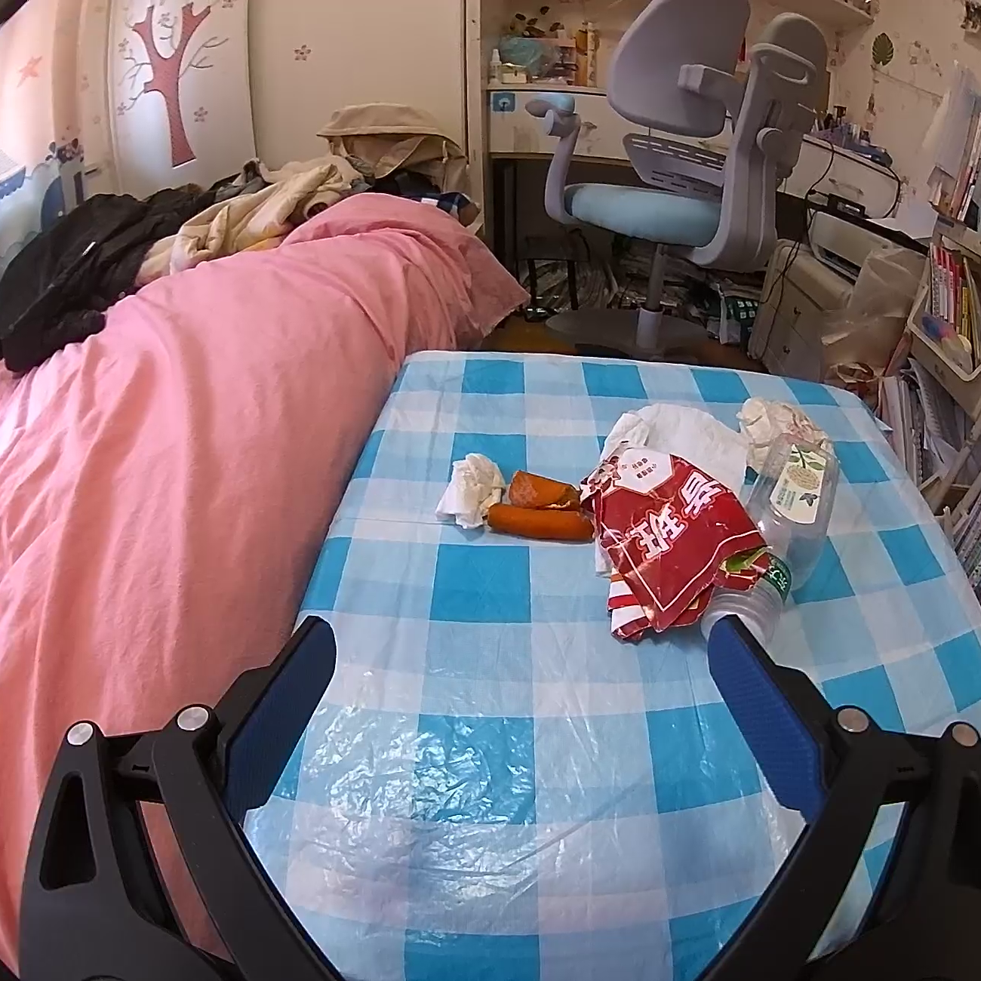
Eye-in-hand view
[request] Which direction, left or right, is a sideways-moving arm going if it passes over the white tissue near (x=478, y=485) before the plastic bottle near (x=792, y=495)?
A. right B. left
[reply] A
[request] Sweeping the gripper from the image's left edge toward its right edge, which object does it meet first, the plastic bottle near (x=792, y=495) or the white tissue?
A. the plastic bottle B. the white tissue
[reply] B
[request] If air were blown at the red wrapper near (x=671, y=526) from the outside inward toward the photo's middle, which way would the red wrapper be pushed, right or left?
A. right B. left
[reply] B
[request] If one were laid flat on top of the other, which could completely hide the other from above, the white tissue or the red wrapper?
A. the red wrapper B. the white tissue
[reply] A
